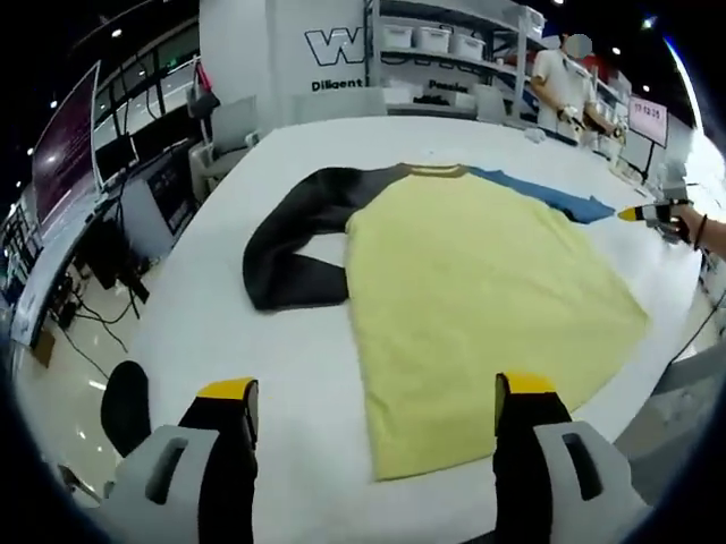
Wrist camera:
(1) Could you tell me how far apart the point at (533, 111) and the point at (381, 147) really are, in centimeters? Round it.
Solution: 338
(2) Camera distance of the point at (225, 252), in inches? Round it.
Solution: 11
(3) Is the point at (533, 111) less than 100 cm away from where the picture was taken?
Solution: no
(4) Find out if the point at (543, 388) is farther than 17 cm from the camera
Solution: no
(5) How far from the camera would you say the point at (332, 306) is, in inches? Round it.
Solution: 8
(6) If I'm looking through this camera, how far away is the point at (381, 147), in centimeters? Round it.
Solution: 52
